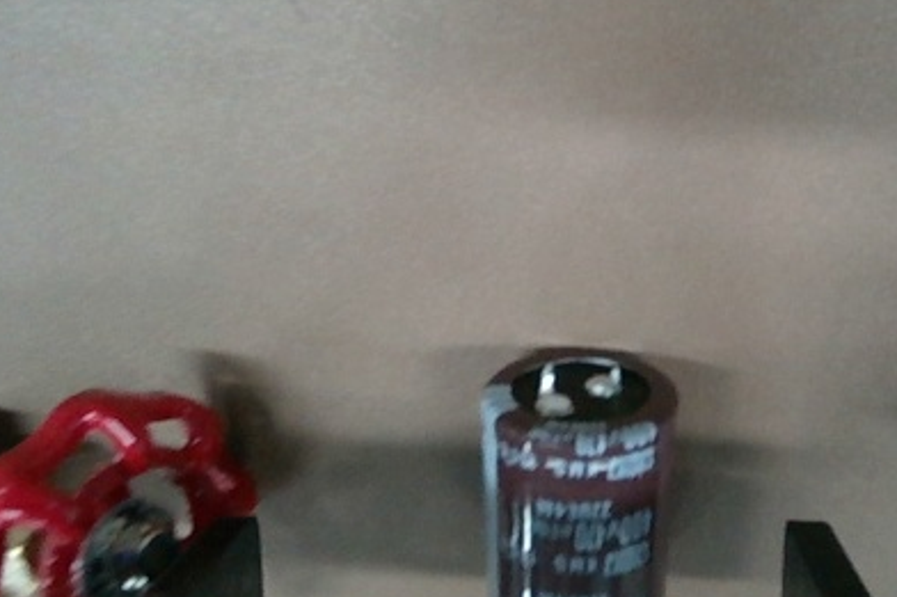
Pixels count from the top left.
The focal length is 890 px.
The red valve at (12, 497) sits 0.084 m from the gripper's fingertips.
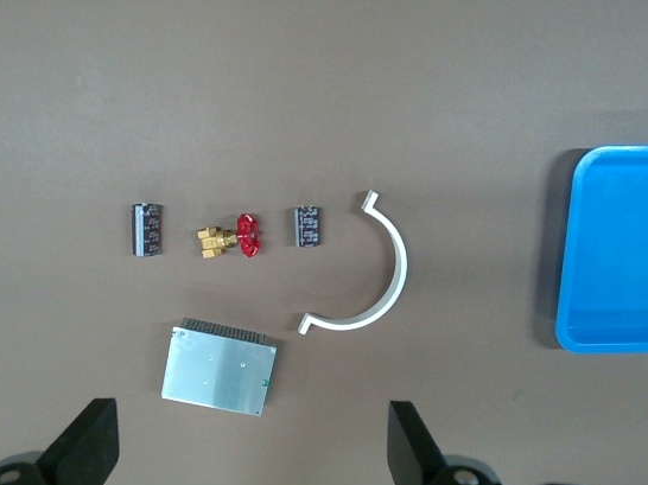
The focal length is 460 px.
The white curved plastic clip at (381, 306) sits 0.436 m from the gripper's fingertips.
